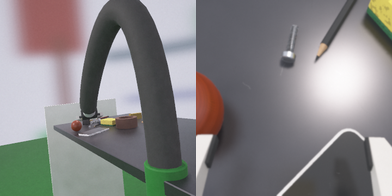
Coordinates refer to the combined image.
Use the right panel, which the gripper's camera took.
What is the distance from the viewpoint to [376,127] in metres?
0.202

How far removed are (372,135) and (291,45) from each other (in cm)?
9.3

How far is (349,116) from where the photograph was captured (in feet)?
0.672

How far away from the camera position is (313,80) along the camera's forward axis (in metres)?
0.214

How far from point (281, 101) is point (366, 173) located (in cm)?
8.1

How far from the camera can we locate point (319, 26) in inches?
9.02

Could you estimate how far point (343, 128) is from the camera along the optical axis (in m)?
0.202

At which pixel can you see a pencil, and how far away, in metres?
(335,26), 0.221 metres

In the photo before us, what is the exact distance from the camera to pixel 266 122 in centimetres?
20.4

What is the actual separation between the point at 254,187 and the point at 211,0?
0.521ft

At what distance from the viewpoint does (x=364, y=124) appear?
20.3 cm

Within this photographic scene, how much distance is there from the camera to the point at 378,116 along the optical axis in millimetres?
205

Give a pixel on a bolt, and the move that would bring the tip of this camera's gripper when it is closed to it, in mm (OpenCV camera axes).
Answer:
(290, 46), offset (-1, -62, 72)

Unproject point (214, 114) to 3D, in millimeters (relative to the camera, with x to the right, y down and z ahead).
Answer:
(-48, 10, 166)

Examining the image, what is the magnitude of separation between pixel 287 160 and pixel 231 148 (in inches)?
1.63

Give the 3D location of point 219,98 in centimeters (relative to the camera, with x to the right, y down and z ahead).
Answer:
(-4.7, 0.1, 17.5)
